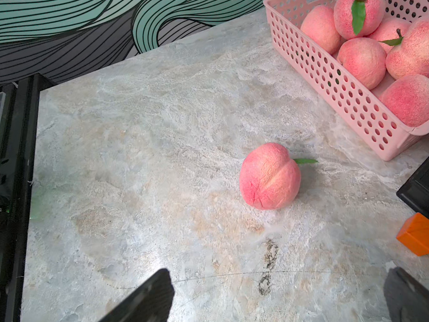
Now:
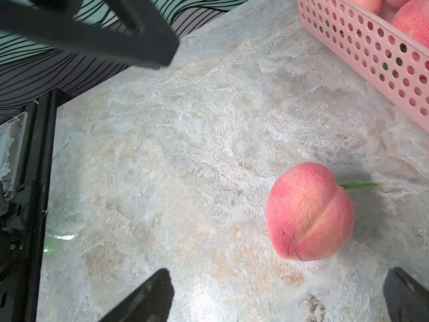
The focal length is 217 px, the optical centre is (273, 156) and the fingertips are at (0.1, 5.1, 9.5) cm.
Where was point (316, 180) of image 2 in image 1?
[275, 151]
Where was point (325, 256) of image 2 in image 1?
[279, 204]
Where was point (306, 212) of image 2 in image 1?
[267, 170]
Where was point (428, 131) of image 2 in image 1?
[356, 131]
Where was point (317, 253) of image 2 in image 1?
[273, 200]
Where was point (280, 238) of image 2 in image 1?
[249, 188]
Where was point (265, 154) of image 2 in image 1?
[239, 142]
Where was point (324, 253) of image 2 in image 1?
[278, 201]
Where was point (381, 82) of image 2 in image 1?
[327, 95]
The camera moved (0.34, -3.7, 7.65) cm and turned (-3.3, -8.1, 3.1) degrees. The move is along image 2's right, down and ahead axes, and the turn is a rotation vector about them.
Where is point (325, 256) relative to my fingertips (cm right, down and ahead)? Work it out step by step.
In image 1: (279, 204)
Lens distortion: small
With the camera's turn undone = (279, 204) rotated by (3.3, 8.1, -3.1) degrees = (312, 190)
Disparity in y = 190 − 256 = -66 px
Pixels from centre = 190 − 156 = 34 px
Depth = (focal length × move down − pixels from centre × move ahead) ÷ disparity = (217 × (-3.7) − 34 × 7.65) ÷ (-66) = (-802.9 − 260.1) ÷ (-66) = -1063 ÷ (-66) = 16.1 cm
Right of the camera ≈ 3.8 cm
Down from the camera ≈ 6.9 cm
Offset = (right, down, depth) − fingertips = (3.8, 6.9, 16.1) − (0.1, 5.1, 9.5) = (3.7, 1.8, 6.6) cm
Between the fingers? no
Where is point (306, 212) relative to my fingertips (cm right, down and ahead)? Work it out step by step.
In image 1: (267, 170)
Lens distortion: small
With the camera's turn undone = (267, 170) rotated by (3.3, 8.1, -3.1) degrees = (298, 157)
Disparity in y = 157 − 212 = -55 px
Pixels from centre = 157 − 156 = 1 px
Depth = (focal length × move down − pixels from centre × move ahead) ÷ disparity = (217 × (-3.7) − 1 × 7.65) ÷ (-55) = (-802.9 − 7.65) ÷ (-55) = -810.55 ÷ (-55) = 14.7 cm
Right of the camera ≈ 2.2 cm
Down from the camera ≈ 3.5 cm
Offset = (right, down, depth) − fingertips = (2.2, 3.5, 14.7) − (0.1, 5.1, 9.5) = (2.1, -1.6, 5.2) cm
Between the fingers? no
